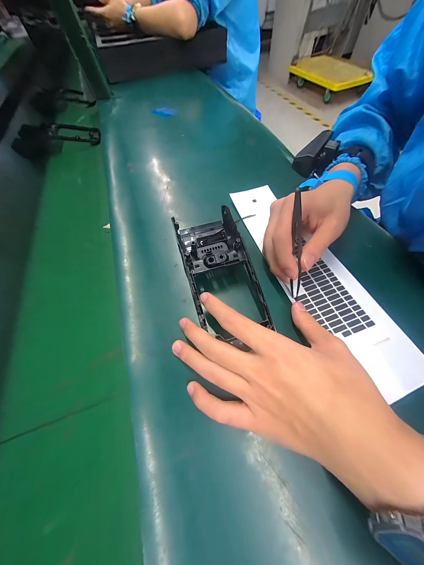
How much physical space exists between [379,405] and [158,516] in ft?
0.566

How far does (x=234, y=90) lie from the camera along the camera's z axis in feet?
2.775

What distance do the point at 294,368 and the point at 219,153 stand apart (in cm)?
43.3

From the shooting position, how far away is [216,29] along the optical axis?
2.144 ft

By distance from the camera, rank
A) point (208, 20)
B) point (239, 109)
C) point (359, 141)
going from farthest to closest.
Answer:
point (208, 20)
point (239, 109)
point (359, 141)

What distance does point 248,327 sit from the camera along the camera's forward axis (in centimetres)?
15.8

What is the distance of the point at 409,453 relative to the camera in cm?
10.4

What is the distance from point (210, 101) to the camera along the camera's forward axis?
558 millimetres

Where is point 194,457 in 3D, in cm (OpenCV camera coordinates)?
(-1.4, 14.4, 15.3)

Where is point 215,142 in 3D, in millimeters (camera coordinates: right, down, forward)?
(8, -317, 422)

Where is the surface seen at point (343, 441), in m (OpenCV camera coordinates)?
(0.081, 0.097, 0.114)

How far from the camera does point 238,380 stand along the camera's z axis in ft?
0.502

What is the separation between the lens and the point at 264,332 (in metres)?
0.155

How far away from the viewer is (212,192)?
31.6cm

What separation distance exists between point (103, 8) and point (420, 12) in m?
1.004

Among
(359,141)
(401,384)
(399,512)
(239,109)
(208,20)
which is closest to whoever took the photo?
(399,512)

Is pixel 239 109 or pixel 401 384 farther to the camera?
pixel 239 109

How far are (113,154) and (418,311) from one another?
1.866 ft

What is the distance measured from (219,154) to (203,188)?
13.6 centimetres

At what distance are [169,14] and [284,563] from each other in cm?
112.7

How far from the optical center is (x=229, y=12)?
0.647m

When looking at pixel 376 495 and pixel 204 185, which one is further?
pixel 204 185

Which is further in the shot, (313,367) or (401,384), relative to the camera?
(401,384)
